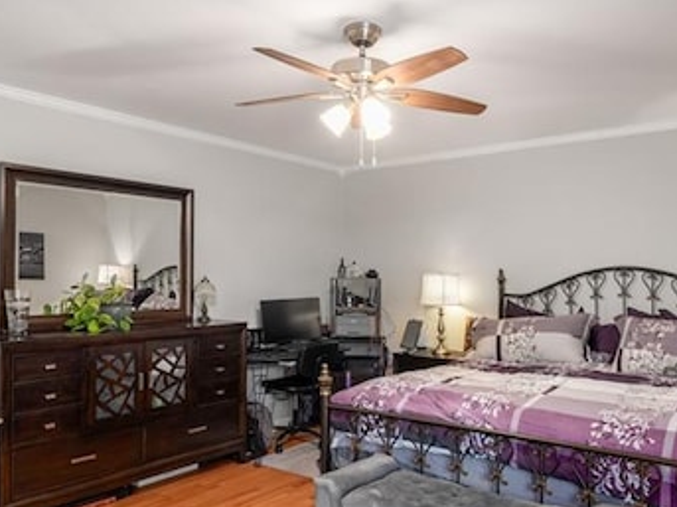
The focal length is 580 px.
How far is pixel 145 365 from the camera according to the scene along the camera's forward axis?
13.2 feet

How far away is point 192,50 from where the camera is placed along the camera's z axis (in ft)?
10.5

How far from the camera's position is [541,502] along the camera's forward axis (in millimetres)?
2528

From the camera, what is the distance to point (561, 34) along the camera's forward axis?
282 cm

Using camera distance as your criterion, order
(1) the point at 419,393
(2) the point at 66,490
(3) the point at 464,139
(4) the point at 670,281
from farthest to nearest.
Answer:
(3) the point at 464,139 → (4) the point at 670,281 → (2) the point at 66,490 → (1) the point at 419,393

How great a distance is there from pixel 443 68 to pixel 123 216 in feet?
9.54

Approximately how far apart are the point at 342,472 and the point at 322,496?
0.15m

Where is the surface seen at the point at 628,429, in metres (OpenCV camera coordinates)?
(1.23, 0.74, 2.36)

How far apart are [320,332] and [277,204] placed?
1345 mm

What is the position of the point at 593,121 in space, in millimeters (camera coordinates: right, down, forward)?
(1965, -1014, 4396)

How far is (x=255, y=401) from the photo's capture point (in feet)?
17.0

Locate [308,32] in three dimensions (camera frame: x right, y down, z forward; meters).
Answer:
(-0.13, -1.06, 2.89)

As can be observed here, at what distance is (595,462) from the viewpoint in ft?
7.76

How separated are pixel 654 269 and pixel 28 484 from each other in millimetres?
4496

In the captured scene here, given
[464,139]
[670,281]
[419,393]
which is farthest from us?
[464,139]

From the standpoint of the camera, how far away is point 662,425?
7.63 ft

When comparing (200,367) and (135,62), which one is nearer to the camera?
(135,62)

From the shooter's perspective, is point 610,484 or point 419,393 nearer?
point 610,484

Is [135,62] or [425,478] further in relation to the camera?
[135,62]

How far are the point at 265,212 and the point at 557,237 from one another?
268 centimetres

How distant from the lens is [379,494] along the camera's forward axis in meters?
2.47

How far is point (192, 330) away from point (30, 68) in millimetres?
1928

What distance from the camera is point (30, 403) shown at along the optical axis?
138 inches
